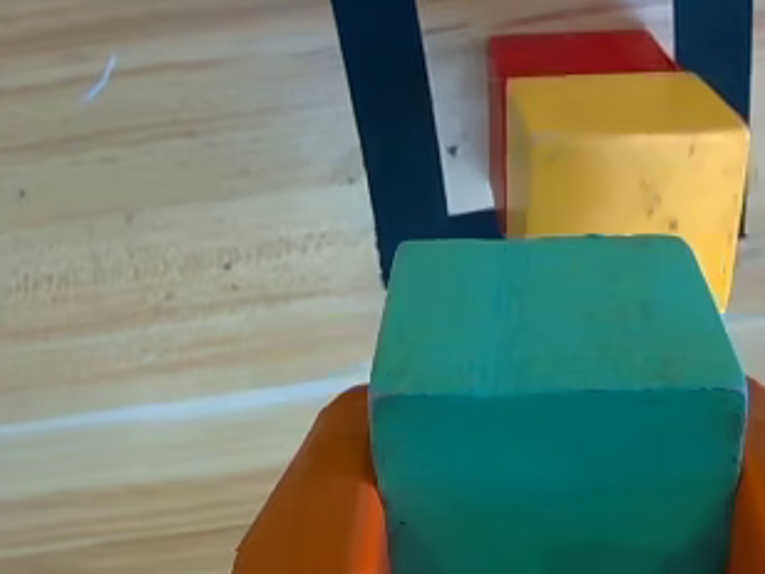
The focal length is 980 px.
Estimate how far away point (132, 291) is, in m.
0.270
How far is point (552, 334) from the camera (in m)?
0.117
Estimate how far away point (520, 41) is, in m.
0.237
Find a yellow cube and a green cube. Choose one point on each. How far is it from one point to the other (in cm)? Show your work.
Yellow cube: pixel (629, 175), depth ≈ 17.7 cm
Green cube: pixel (555, 446), depth ≈ 11.2 cm
Gap in the image plane ≈ 4.7 cm
Depth gap = 17.7 - 11.2 = 6.5 cm
Total distance = √(gap in the image plane² + depth gap²) = √(4.7² + 6.5²) = 8.0 cm
